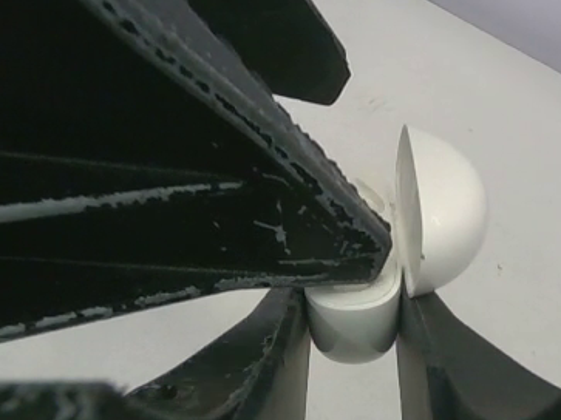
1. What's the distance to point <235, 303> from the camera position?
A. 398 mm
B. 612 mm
A.
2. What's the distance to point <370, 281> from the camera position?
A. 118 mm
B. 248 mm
A.
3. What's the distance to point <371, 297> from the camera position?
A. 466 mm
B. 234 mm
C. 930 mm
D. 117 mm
D.
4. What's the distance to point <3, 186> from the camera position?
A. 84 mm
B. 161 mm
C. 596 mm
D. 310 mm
A.
